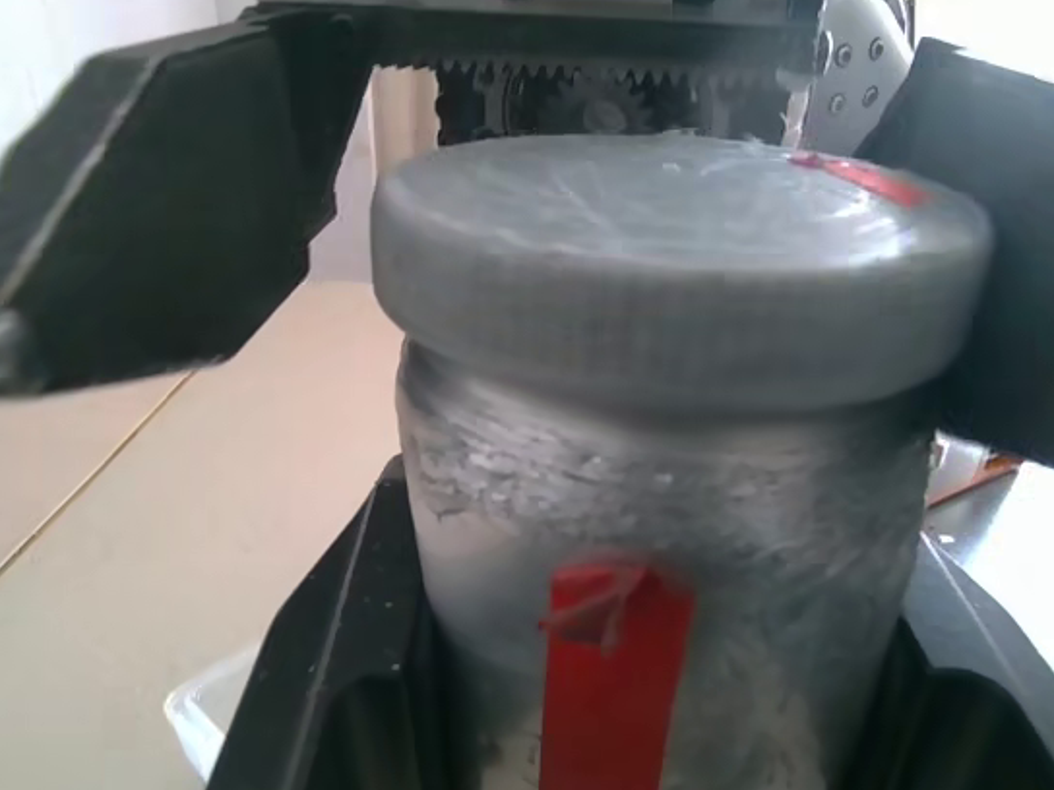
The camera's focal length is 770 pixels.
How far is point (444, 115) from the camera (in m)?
0.11
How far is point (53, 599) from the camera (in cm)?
30.8
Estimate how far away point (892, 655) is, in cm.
6.3
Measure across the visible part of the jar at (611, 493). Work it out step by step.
Actual span ≈ 4.0 cm
Edges: (410, 486), (921, 506)
Span in the image = √((921 − 410)² + (506 − 486)²) = 511 px
